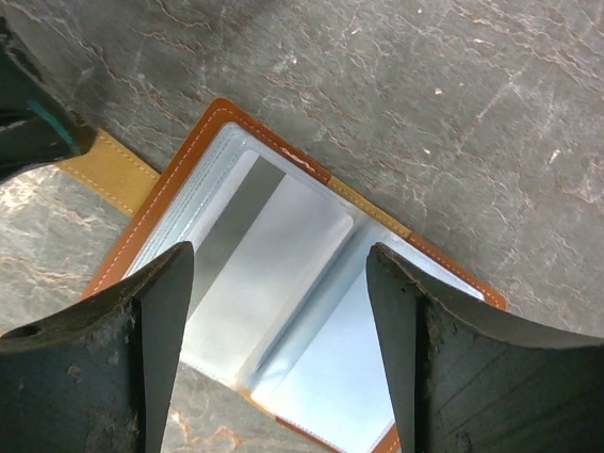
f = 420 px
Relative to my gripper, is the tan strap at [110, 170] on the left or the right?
left

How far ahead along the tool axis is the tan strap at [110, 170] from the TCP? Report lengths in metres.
0.04 m

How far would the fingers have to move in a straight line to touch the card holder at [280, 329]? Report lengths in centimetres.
6 cm

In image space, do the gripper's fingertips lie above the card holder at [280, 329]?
yes

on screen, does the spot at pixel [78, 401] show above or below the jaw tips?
below

